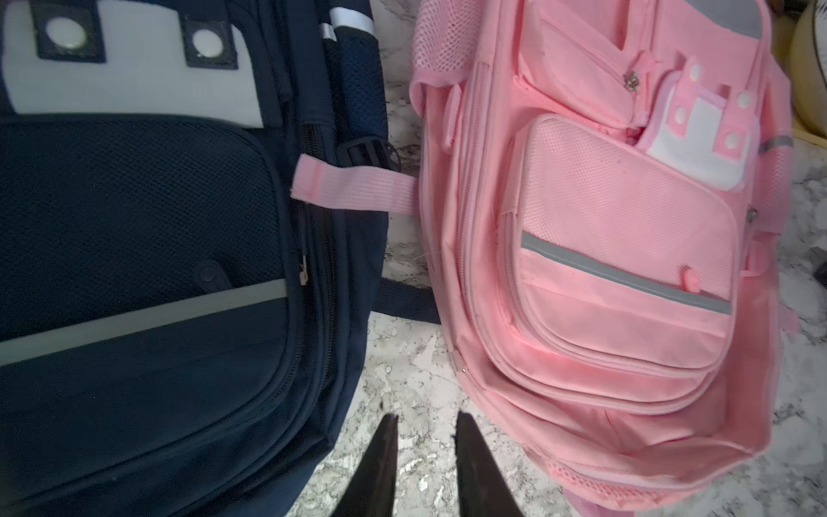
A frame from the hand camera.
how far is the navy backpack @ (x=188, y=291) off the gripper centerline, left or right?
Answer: Left 4.4 inches.
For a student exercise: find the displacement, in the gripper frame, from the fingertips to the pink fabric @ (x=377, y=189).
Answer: Left 1.0 inches, up 1.7 inches and forward 4.4 inches.
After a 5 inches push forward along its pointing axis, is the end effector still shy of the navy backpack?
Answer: No.
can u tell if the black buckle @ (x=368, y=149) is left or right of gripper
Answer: Left.
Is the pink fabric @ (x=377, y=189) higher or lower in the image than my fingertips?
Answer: Higher.
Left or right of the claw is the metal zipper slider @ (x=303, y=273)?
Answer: Left.
